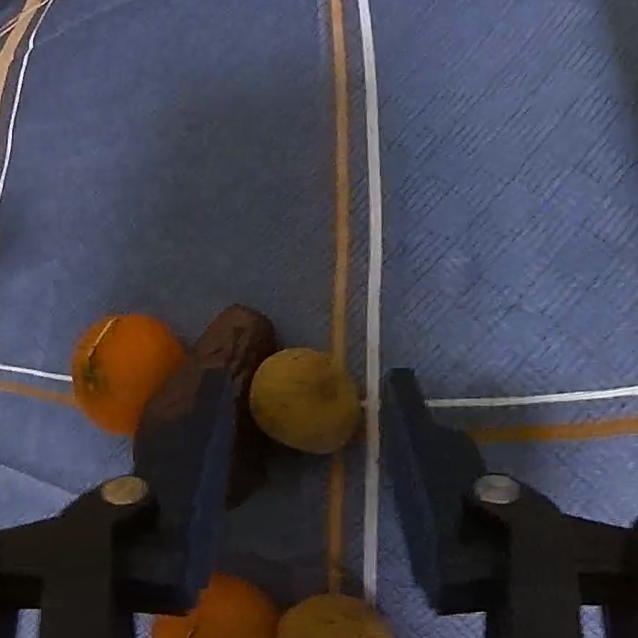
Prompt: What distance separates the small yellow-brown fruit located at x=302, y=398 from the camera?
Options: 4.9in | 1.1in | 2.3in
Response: 4.9in

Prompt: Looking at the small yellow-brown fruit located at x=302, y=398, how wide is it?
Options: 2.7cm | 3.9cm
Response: 2.7cm

